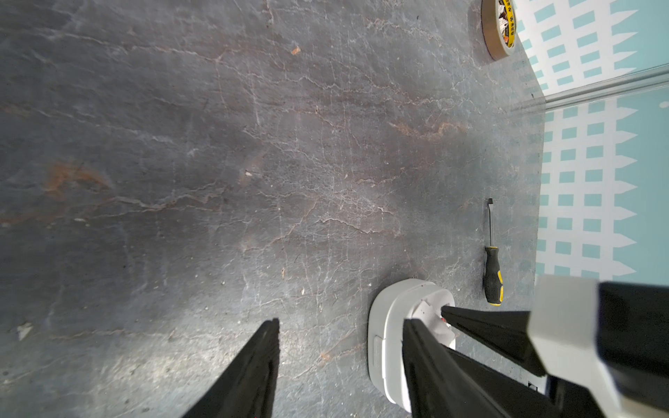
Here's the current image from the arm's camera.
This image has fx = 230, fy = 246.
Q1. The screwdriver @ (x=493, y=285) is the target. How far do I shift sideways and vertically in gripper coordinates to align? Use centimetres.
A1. right by 24 cm, then down by 18 cm

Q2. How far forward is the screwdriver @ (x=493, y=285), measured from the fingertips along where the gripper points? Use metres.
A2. 0.20 m

